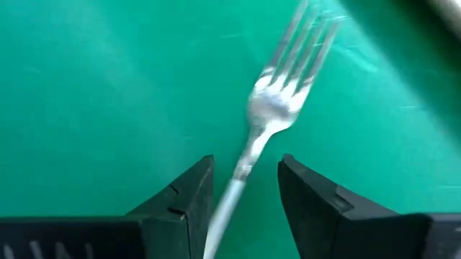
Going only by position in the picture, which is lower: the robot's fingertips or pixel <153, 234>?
In the picture, pixel <153, 234> appears lower than the robot's fingertips.
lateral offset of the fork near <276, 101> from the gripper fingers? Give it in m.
From here, 0.016 m right.
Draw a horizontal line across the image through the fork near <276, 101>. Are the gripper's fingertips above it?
No.
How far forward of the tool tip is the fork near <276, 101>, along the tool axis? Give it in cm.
3.5 cm ahead.
